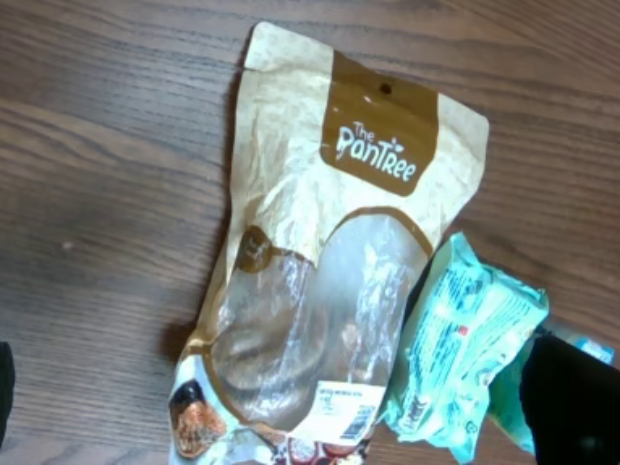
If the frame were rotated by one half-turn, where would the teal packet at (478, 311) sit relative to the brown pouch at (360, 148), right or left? left
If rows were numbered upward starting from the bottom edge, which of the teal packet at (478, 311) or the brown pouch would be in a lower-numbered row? the teal packet
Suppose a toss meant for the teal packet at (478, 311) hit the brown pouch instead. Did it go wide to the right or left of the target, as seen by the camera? left
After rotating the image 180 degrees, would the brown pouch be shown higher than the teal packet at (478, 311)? no
